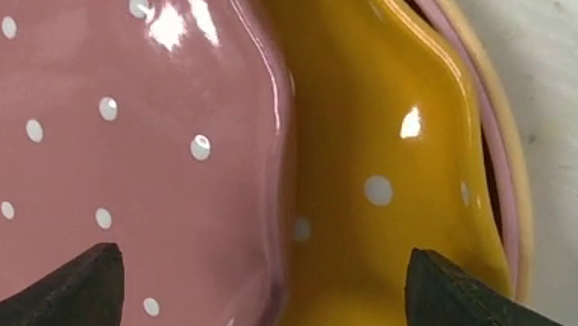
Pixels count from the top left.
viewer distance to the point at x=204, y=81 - 16.2 cm
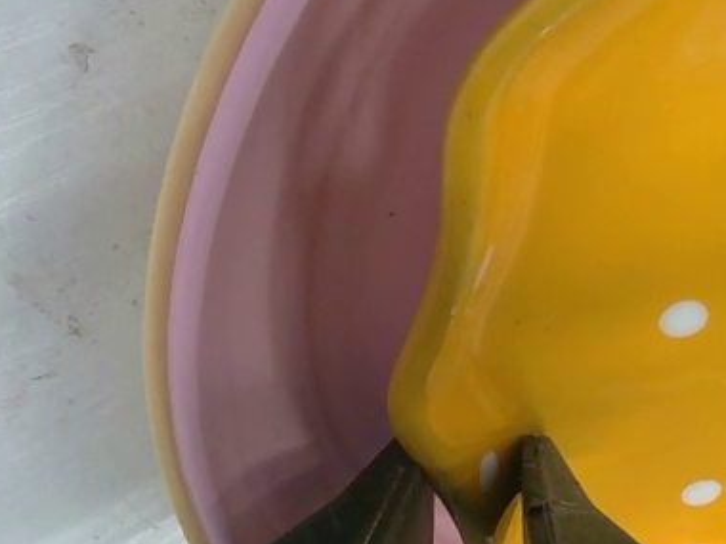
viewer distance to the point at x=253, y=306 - 12.8 cm
